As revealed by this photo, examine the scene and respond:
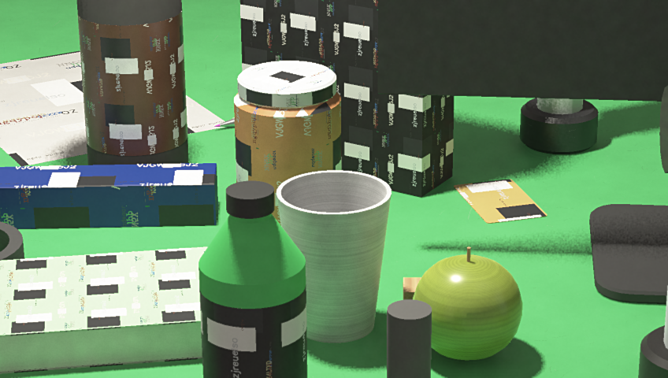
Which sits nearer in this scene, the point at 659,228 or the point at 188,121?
the point at 659,228

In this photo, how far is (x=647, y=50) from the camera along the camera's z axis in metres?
1.250

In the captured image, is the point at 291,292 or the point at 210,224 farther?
the point at 210,224

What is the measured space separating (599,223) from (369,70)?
23.4 cm

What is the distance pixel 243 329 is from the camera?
103.0cm

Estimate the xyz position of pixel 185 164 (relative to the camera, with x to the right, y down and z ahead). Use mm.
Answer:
(-125, -21, 1407)

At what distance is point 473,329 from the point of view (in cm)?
112.4

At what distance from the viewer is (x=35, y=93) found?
5.560ft

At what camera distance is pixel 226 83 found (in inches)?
67.64

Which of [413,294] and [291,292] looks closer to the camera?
[291,292]

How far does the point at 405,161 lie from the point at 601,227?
18.3cm

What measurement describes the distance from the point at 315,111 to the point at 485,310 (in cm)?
27.2

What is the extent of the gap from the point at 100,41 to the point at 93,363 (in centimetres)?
33.5

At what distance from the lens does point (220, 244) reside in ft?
3.383

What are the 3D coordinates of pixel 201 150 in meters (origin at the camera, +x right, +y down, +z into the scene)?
(-0.122, -0.035, 1.541)

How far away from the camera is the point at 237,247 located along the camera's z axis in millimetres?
1023

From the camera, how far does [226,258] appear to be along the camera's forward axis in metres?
1.025

